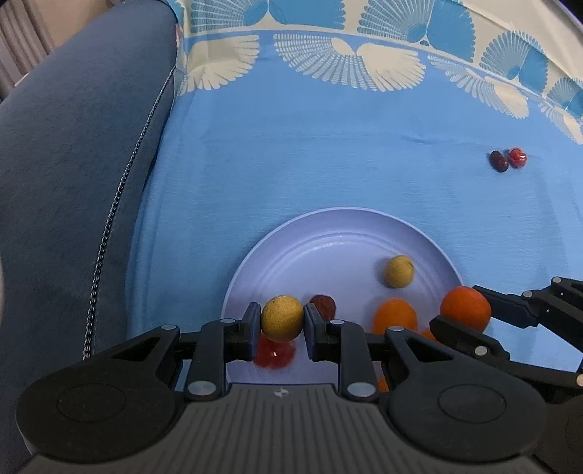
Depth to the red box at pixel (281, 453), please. no red box visible
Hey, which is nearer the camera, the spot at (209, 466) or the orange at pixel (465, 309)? the spot at (209, 466)
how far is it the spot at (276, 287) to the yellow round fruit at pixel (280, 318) roughly 3.1in
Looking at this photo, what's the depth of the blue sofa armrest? roughly 6.2in
